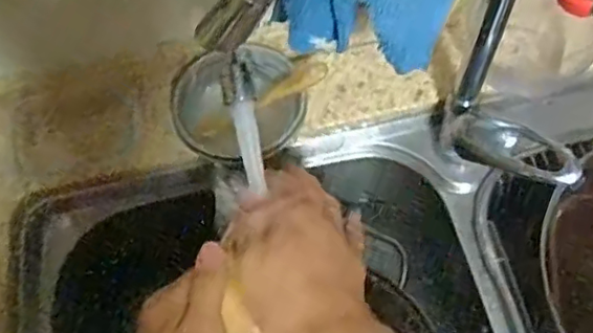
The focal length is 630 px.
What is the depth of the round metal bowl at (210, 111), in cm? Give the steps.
Endpoints: (170, 103), (307, 103)
Actual size ~ 12.7 cm
Apparent size = 307 - 170 = 137 px
Depth = focal length * actual size / apparent size = 630 * 12.7 / 137 = 58.4 cm
